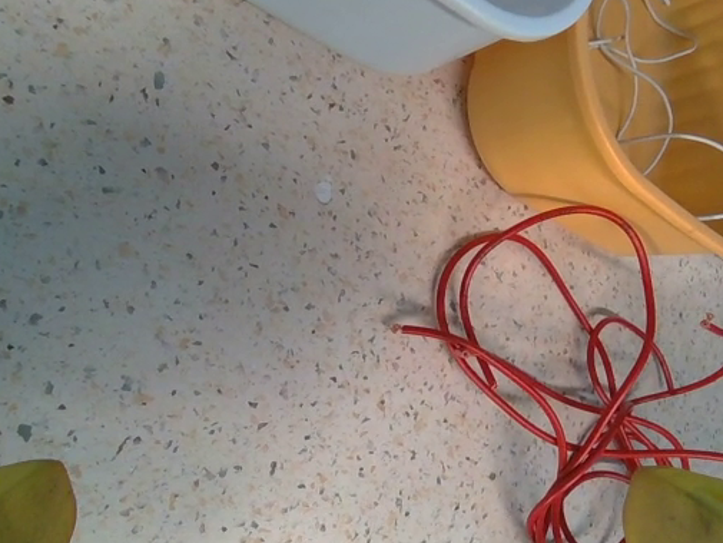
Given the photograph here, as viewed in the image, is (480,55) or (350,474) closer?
(350,474)

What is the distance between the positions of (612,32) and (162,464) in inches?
12.04

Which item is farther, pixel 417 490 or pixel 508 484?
pixel 508 484

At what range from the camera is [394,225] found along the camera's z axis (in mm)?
214

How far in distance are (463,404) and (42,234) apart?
0.537 ft

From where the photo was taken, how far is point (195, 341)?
0.165m

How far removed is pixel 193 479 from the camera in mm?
160

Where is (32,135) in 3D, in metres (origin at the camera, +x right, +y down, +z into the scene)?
(-0.087, -0.036, 0.144)

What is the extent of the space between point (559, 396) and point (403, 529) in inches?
3.87

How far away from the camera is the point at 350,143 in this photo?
205 millimetres

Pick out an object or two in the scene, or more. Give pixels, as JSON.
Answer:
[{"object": "pale cable", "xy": [663, 106]}]

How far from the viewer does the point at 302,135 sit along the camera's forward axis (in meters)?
0.193

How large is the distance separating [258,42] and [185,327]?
9.7 cm

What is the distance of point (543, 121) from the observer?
20.0 centimetres

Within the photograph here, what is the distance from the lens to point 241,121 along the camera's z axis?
0.180 metres

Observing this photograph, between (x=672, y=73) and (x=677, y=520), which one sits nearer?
(x=677, y=520)

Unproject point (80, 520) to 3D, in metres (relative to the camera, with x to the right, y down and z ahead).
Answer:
(-0.074, 0.066, 0.142)

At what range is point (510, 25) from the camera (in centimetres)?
15.5
